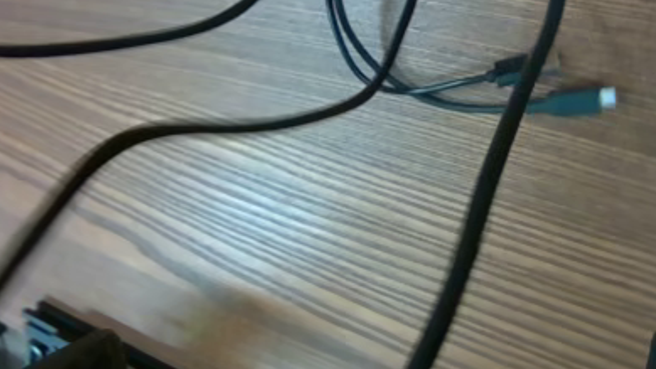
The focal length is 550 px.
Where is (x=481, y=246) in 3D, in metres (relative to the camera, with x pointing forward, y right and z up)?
(0.289, 0.083, -0.034)

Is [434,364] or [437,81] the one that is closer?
[437,81]

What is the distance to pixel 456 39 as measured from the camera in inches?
10.17

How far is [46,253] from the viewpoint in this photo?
0.52m

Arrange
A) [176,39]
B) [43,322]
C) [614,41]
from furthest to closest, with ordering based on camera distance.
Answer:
1. [43,322]
2. [176,39]
3. [614,41]

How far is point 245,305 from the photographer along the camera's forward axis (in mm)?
403

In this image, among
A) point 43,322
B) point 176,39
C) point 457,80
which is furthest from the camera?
point 43,322

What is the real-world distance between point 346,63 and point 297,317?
0.18 metres

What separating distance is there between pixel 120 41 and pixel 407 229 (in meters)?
0.23

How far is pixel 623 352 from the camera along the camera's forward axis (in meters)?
0.27

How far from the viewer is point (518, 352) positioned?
29.9 centimetres

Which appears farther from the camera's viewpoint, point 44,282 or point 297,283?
point 44,282

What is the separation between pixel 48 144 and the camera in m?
0.46

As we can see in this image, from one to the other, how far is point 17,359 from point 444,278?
8.289 ft

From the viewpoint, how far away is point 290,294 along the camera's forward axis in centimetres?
37.5

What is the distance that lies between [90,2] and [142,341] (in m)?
0.27

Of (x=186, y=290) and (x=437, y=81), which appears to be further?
(x=186, y=290)

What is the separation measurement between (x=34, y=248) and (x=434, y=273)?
1.258ft

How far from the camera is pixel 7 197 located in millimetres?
517

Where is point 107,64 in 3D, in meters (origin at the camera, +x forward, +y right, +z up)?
(0.392, -0.150, 0.083)

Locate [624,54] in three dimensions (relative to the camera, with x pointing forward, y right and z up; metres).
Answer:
(0.221, 0.129, 0.056)

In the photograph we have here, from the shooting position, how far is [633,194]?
23.9 cm

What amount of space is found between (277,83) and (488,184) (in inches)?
5.31
